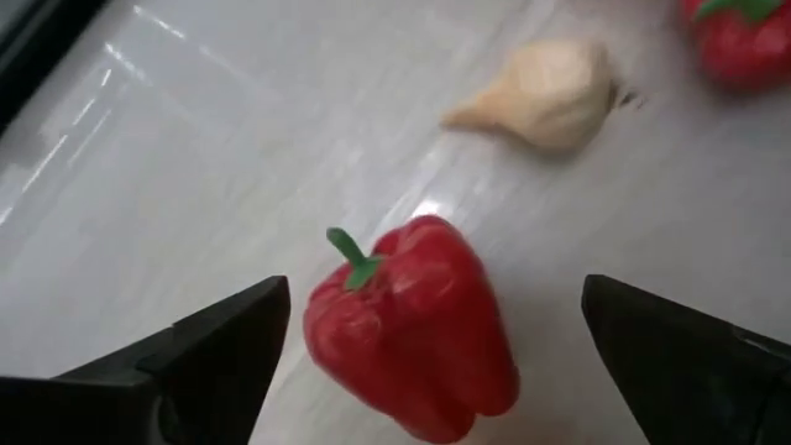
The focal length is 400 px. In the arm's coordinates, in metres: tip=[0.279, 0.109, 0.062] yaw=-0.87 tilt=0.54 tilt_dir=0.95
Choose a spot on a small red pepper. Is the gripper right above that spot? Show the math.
Small red pepper: at (414, 328)
Going straight down, the gripper lands at: (437, 296)
Gap right in the picture ≈ -0.006 m
Gap up in the picture ≈ -0.009 m
Picture right, in the arm's axes = (cos(yaw), sin(yaw)) = (cos(-0.87), sin(-0.87)) = (0.645, -0.764)
Picture up, in the arm's axes = (-sin(yaw), cos(yaw)) = (0.764, 0.645)
Move = gap right * picture right + gap up * picture up = -0.006 * (0.645, -0.764) + (-0.009) * (0.764, 0.645) = (-0.011, -0.001) m
Target = tip + move = (0.279, 0.109) + (-0.011, -0.001) = (0.268, 0.108) m
Distance to move = sqrt((-0.011)^2 + (-0.001)^2) = 0.011 m
Lined up (within 0.02 m)? 0.011 < 0.02, so yes
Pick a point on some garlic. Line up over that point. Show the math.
Garlic: at (543, 92)
Going straight down, the gripper lands at: (437, 296)
Gap right in the picture ≈ 0.040 m
Gap up in the picture ≈ 0.077 m
Picture right, in the arm's axes = (cos(yaw), sin(yaw)) = (cos(-0.87), sin(-0.87)) = (0.645, -0.764)
Picture up, in the arm's axes = (-sin(yaw), cos(yaw)) = (0.764, 0.645)
Move = gap right * picture right + gap up * picture up = 0.040 * (0.645, -0.764) + 0.077 * (0.764, 0.645) = (0.085, 0.019) m
Target = tip + move = (0.279, 0.109) + (0.085, 0.019) = (0.364, 0.128) m
Distance to move = sqrt(0.085^2 + 0.019^2) = 0.087 m
Lined up before the move (within 0.02 m)? 0.087 >= 0.02, so no
